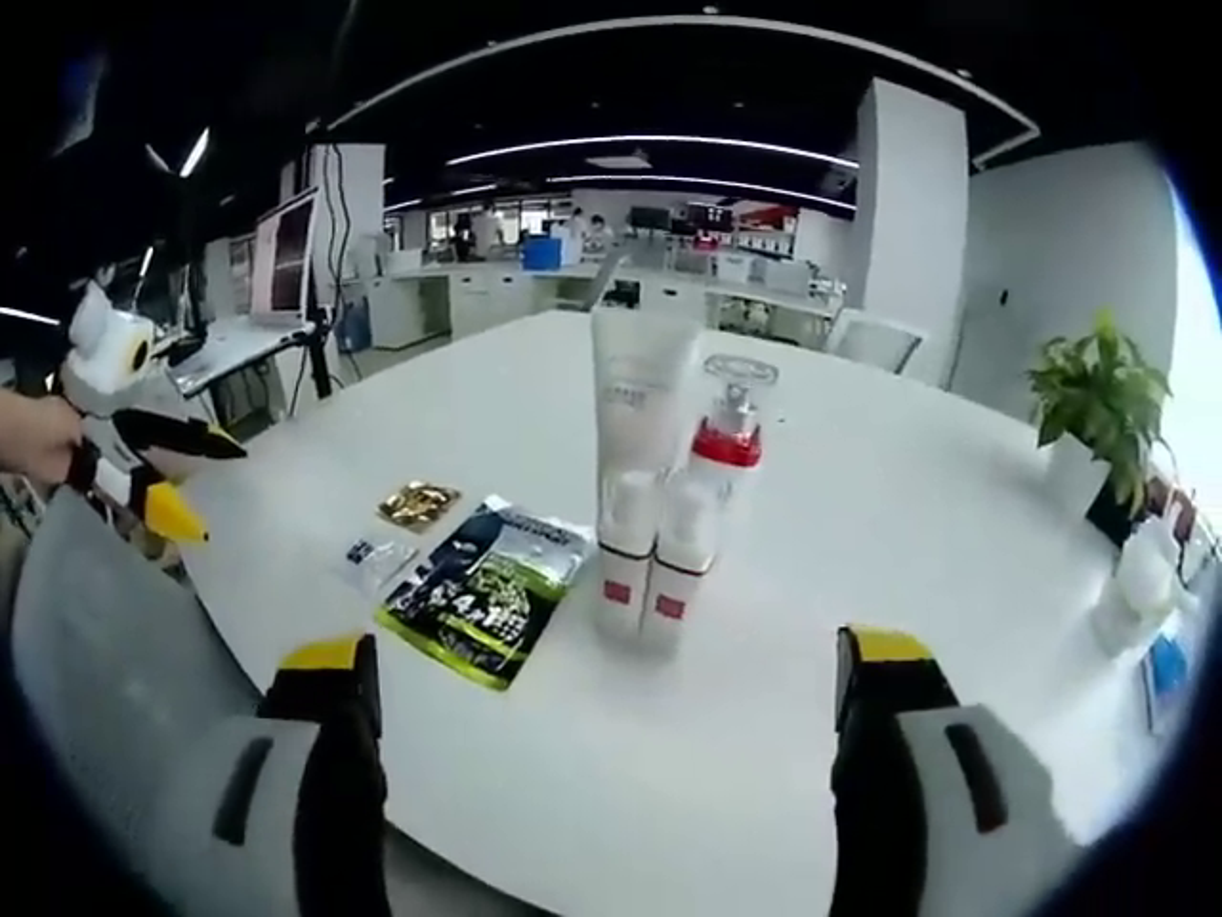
Query: Could you tell me whether the small white bottle @ (684, 553) would fit into a gap 4.4cm wide? True or false?
Result: true
Query: From where this photo was taken, how far away is the small white bottle @ (684, 553), in centimetres? Roughly is fine. Digits only.
Result: 18
Query: Compute the depth of the gold packet @ (417, 505) in camera coordinates. (Unit: centimetres) Roughly is fine. Digits only.
Result: 35
